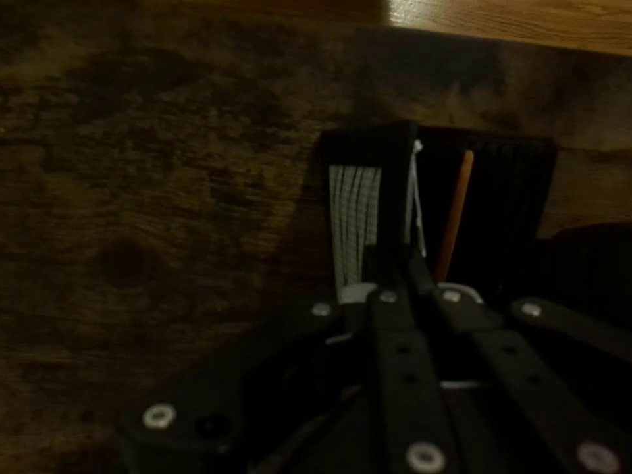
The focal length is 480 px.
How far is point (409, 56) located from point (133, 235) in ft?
0.542

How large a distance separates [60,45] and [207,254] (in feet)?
0.396

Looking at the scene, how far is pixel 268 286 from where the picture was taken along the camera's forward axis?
0.831 feet

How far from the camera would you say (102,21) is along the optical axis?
225 millimetres

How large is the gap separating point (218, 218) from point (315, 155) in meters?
0.059

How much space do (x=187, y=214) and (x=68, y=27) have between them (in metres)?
0.103

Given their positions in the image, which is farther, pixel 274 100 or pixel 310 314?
pixel 274 100

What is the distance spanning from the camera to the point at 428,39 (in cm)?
24.3

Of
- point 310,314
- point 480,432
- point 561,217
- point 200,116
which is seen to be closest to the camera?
point 480,432

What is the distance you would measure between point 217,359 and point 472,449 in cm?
5.2

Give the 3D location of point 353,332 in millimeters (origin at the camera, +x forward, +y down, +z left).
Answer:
(119, 23, -9)

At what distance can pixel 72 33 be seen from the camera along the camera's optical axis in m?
0.225

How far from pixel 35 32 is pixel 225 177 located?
109mm

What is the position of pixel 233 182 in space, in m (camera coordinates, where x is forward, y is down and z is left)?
(0.243, -0.028, 0.042)

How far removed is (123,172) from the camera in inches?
9.33

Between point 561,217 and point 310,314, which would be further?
point 561,217

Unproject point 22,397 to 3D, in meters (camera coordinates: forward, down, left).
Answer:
(0.250, 0.085, 0.154)

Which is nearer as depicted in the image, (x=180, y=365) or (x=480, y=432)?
(x=480, y=432)

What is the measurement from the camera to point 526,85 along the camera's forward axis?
251mm

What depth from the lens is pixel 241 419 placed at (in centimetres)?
8.5

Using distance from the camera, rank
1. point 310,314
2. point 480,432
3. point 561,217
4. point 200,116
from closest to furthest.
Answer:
point 480,432 → point 310,314 → point 200,116 → point 561,217

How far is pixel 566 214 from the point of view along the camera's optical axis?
0.263 meters

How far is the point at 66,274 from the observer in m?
0.242
